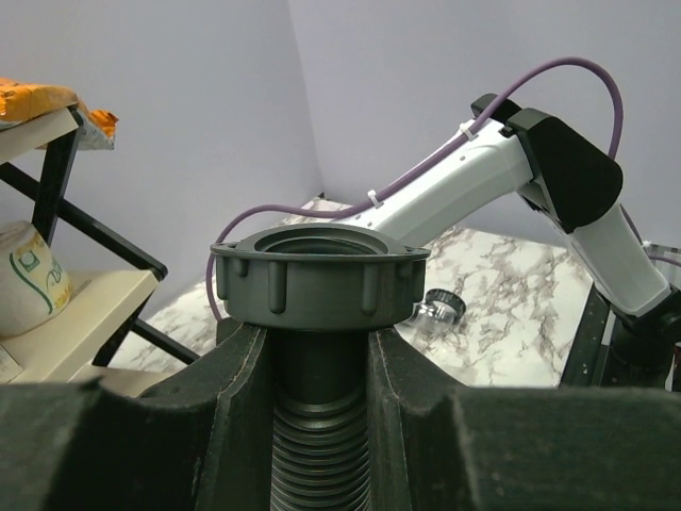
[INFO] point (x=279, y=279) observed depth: 108 millimeters
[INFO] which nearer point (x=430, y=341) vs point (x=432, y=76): point (x=430, y=341)
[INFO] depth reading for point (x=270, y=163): 1009 millimeters
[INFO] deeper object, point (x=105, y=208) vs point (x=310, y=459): point (x=105, y=208)
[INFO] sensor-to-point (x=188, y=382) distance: 80 millimeters
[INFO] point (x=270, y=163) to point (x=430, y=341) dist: 589 millimeters
